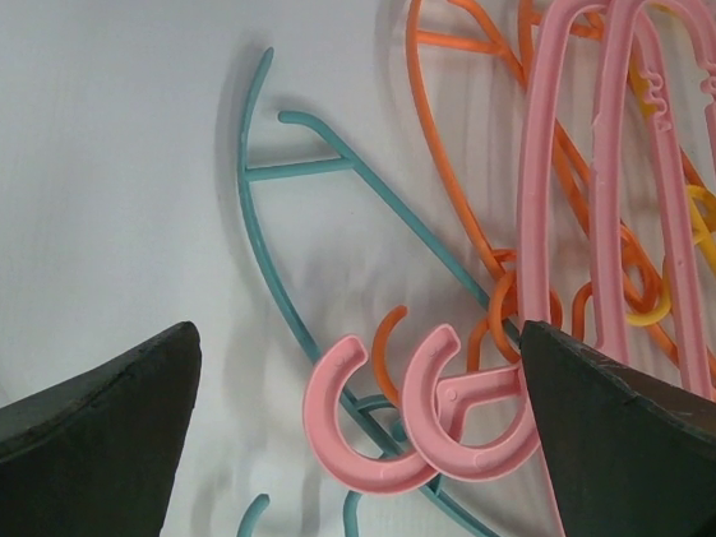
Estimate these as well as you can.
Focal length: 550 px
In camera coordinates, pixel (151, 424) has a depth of 11.6 cm.
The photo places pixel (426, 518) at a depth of 29.2 cm.
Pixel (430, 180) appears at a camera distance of 31.4 cm.
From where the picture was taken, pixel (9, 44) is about 27.7 cm away.
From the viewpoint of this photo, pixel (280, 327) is 28.8 cm away.
